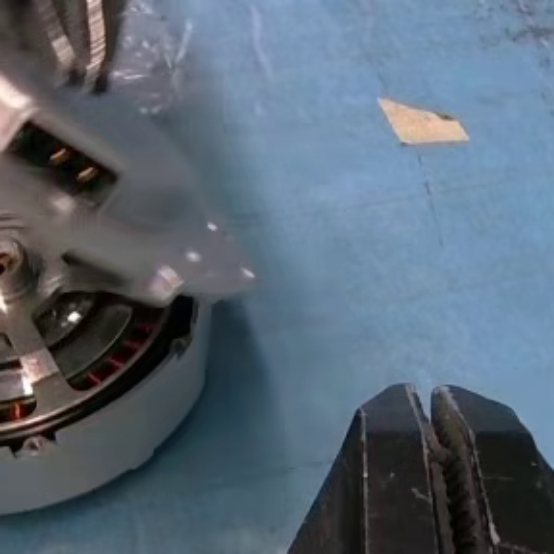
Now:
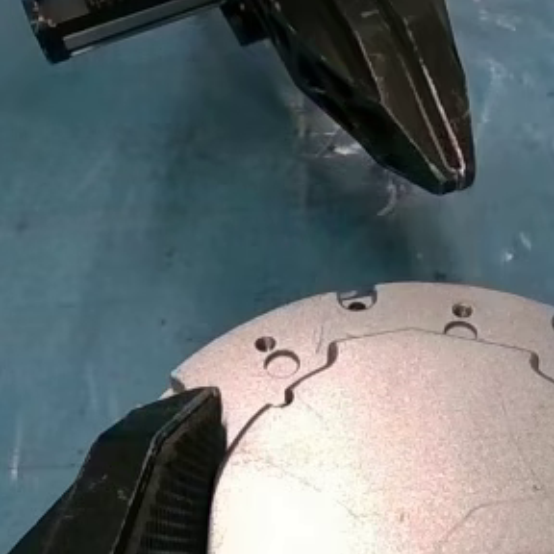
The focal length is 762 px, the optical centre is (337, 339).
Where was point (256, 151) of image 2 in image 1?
out of view
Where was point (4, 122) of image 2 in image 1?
out of view
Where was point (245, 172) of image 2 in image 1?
out of view
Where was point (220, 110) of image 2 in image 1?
out of view
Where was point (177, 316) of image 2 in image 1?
out of view
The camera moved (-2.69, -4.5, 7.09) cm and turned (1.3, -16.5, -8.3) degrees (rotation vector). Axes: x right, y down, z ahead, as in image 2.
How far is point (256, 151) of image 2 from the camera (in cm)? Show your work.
In image 1: out of view, so can't triangulate
Depth by eye ≈ 21.0 cm
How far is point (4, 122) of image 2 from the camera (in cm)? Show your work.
In image 1: out of view, so can't triangulate
Depth by eye ≈ 22.6 cm
